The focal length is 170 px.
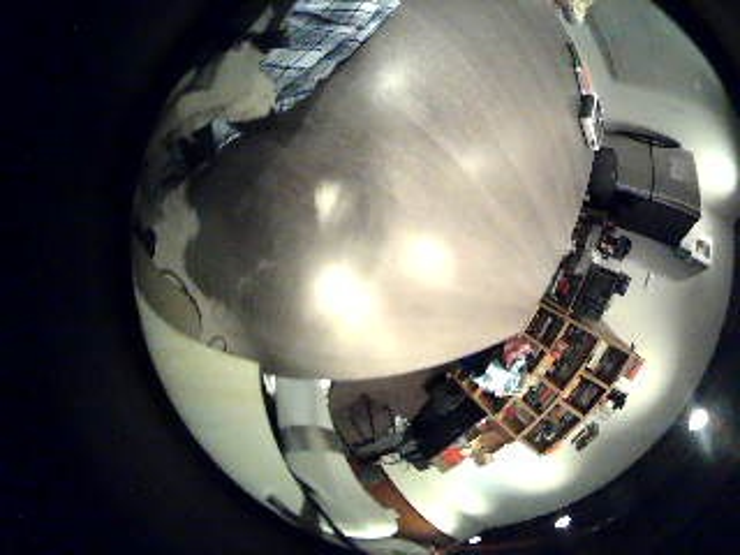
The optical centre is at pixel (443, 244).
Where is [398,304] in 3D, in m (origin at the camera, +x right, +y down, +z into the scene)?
(-0.053, 0.071, 0.195)

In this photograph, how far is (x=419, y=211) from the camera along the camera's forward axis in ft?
0.574

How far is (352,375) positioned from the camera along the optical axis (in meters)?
0.185

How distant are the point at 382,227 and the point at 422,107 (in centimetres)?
12.3

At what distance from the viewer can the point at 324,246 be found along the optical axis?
13.2cm

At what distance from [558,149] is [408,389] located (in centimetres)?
233.3

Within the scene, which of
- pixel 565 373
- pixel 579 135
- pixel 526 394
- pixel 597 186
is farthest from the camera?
pixel 526 394

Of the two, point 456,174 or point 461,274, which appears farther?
point 461,274

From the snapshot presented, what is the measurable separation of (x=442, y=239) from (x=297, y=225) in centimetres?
14.8

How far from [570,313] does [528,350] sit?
741 mm

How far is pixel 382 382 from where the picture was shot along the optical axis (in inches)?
51.75

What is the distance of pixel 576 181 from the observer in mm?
434

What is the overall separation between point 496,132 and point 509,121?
0.130 ft

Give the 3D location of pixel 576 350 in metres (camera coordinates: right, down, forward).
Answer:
(1.402, 1.116, 1.346)

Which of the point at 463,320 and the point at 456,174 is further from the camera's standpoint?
the point at 463,320

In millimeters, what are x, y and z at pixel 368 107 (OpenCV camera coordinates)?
(-63, -115, 114)

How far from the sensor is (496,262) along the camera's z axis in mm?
284

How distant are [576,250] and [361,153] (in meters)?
2.376

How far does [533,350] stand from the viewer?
62.69 inches

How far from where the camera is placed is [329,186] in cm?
12.0

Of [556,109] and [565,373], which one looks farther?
[565,373]

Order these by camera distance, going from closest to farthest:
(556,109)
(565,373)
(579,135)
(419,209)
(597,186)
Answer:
1. (419,209)
2. (556,109)
3. (579,135)
4. (597,186)
5. (565,373)

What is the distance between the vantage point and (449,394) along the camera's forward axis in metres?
1.505
